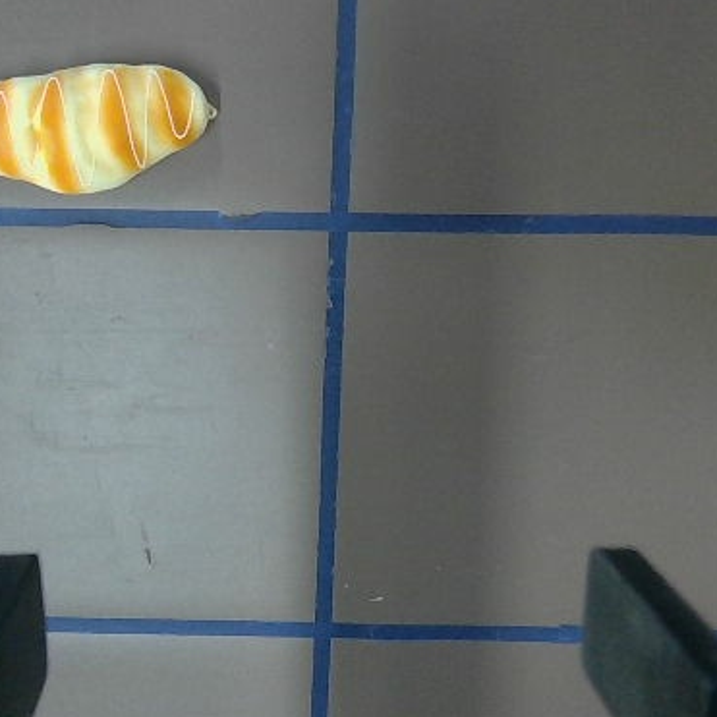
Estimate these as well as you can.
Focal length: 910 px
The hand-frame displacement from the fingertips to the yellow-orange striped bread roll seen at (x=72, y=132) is 10.4 centimeters to the left, 8.5 centimeters up and 30.1 centimeters forward.
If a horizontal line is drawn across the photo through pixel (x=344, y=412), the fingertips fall below it.
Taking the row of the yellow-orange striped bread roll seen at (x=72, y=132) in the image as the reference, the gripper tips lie below it.
